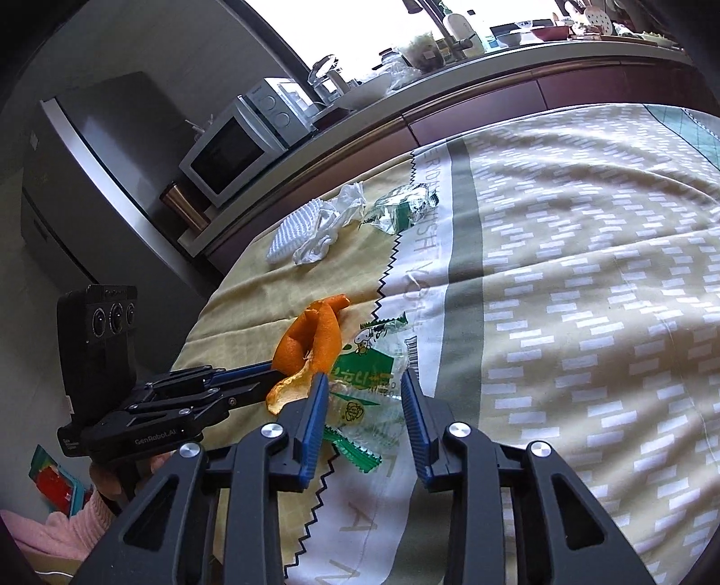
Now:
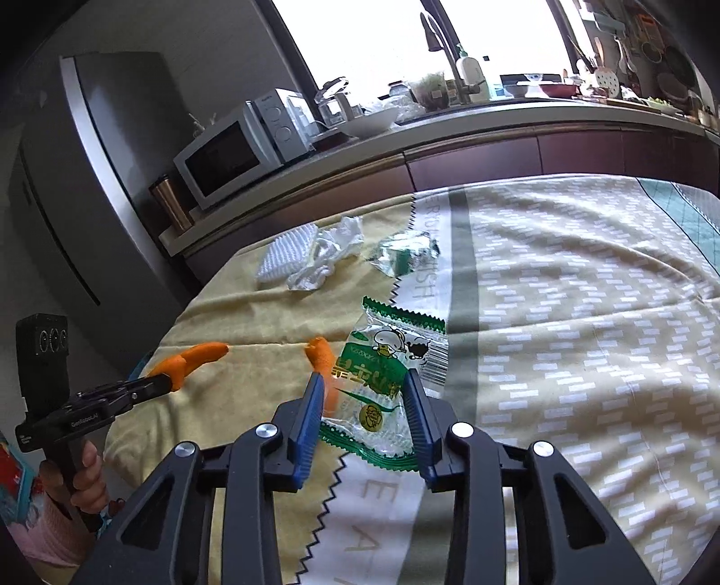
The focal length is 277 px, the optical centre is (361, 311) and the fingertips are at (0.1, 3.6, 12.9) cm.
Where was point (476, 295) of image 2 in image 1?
[479, 239]
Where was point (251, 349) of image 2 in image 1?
[262, 329]
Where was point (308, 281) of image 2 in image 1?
[312, 253]
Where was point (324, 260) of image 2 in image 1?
[326, 229]
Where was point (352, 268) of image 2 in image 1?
[355, 233]
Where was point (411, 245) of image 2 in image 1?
[408, 197]
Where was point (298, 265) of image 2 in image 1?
[304, 239]
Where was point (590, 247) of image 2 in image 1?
[601, 173]
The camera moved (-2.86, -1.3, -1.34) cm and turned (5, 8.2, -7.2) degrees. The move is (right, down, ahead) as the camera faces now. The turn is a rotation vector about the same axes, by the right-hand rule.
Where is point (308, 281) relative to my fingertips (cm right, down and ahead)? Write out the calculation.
Match in image 1: (312, 253)
Lens distortion: small
Without the rotation = (312, 253) rotated by (-5, -8.2, 7.2) degrees = (277, 268)
Disparity in x = 277 − 308 = -31 px
Pixels from centre = 277 − 361 = -84 px
Depth = (focal length × move right − pixels from centre × move ahead) ÷ disparity = (277 × (-2.86) − (-84) × (-1.34)) ÷ (-31) = (-792.22 − 112.56) ÷ (-31) = -904.78 ÷ (-31) = 29.2 cm
Right of the camera = (x − centre x) × depth ÷ focal length = (308 − 361) × 29.2 ÷ 277 = -5.6 cm
Down from the camera = (y − centre y) × depth ÷ focal length = (281 − 311) × 29.2 ÷ 277 = -3.2 cm
Offset = (right, down, depth) − fingertips = (-5.6, -3.2, 29.2) − (0.1, 3.6, 12.9) = (-5.7, -6.8, 16.3) cm
Would the fingertips close on that exact spot? no
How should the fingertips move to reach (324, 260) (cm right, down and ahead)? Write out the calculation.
Match in image 1: (326, 229)
Lens distortion: small
Without the rotation = (326, 229) rotated by (-5, -8.2, 7.2) degrees = (295, 247)
Disparity in x = 295 − 324 = -29 px
Pixels from centre = 295 − 361 = -66 px
Depth = (focal length × move right − pixels from centre × move ahead) ÷ disparity = (277 × (-2.86) − (-66) × (-1.34)) ÷ (-29) = (-792.22 − 88.44) ÷ (-29) = -880.66 ÷ (-29) = 30.4 cm
Right of the camera ≈ -4.1 cm
Down from the camera ≈ -5.8 cm
Offset = (right, down, depth) − fingertips = (-4.1, -5.8, 30.4) − (0.1, 3.6, 12.9) = (-4.2, -9.4, 17.5) cm
Would the fingertips close on that exact spot? no
